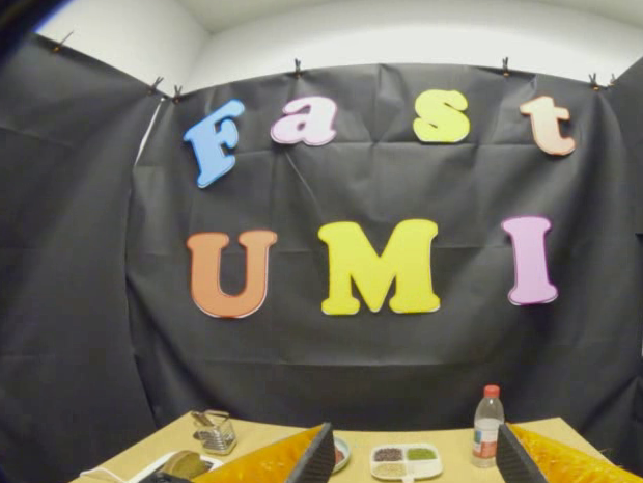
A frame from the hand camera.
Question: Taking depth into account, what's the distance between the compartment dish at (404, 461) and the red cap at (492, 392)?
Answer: 0.276 m

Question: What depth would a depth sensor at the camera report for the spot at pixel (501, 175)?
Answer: 0.926 m

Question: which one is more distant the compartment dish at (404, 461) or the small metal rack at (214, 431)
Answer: The small metal rack

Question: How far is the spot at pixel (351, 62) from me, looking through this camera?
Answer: 1.133 m

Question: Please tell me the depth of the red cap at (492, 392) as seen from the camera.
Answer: 0.520 m

